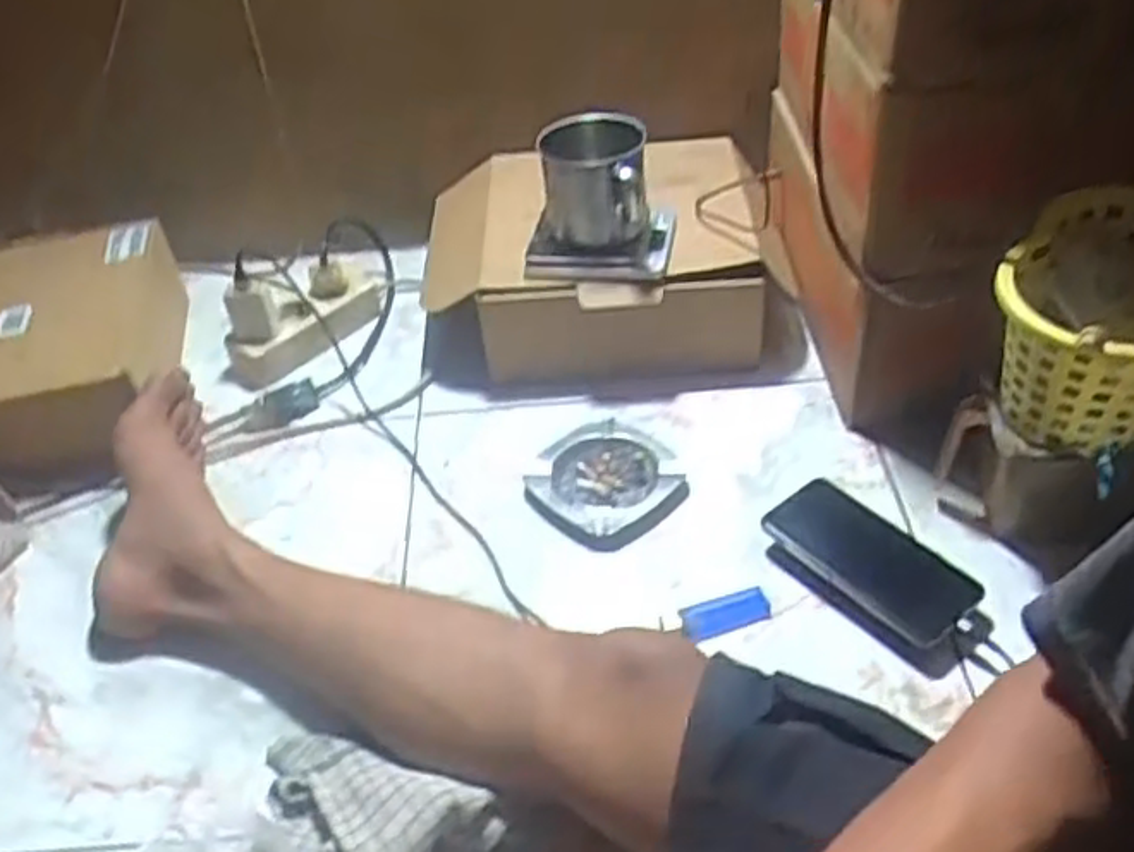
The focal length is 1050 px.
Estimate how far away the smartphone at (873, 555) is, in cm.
78.4
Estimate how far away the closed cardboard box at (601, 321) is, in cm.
103.4
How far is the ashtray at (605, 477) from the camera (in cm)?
88.4
